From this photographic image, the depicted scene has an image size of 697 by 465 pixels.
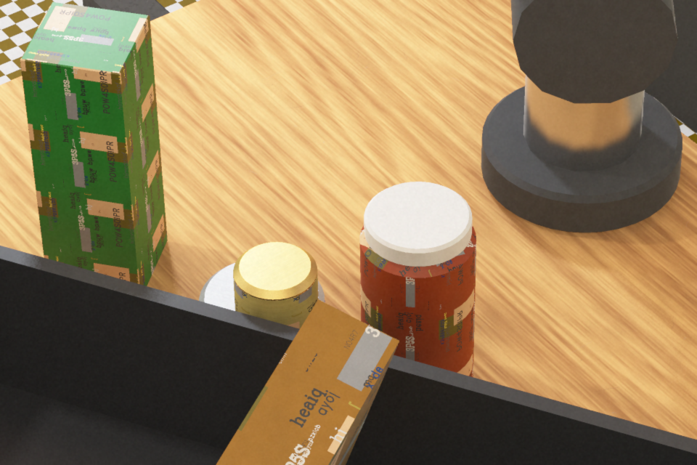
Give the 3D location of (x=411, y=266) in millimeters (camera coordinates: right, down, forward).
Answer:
(39, 21, 1656)

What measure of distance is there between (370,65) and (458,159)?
12.9cm

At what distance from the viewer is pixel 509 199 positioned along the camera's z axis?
189.0cm

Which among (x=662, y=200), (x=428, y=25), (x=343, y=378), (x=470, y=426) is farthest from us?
(x=428, y=25)

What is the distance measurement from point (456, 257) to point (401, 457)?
0.425 feet

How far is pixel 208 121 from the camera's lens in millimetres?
1983

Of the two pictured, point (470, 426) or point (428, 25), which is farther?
point (428, 25)

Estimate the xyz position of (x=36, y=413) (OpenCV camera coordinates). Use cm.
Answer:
(-20.6, 11.9, 175.3)

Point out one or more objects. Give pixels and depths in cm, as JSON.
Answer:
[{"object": "box", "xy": [96, 140], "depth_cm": 174.8}]

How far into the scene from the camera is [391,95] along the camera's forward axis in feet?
6.57

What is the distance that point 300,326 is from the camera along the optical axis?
1.67m

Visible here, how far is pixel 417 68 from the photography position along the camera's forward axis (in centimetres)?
202.8

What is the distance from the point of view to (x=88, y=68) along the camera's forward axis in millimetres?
1709

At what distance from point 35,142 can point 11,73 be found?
1.65 m

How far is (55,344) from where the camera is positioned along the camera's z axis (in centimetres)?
172.5

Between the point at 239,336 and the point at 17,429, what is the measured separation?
187 millimetres

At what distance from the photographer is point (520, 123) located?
192.2 cm

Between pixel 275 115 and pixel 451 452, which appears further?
pixel 275 115
